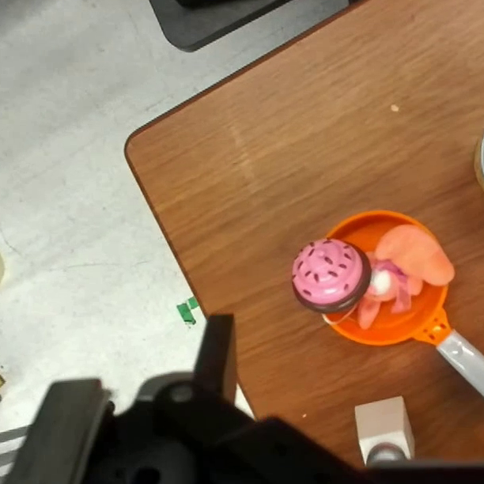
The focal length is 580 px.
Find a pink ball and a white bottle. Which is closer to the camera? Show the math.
Pink ball: pixel (327, 274), depth ≈ 34.0 cm
White bottle: pixel (381, 418), depth ≈ 38.4 cm
Depths: 34.0 < 38.4
Answer: pink ball
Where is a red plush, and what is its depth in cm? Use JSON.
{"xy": [416, 256], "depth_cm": 35.8}
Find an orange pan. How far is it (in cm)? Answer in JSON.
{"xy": [367, 228], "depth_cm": 39.3}
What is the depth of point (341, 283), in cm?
34.0
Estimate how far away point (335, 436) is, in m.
0.427
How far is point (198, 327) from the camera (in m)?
1.223
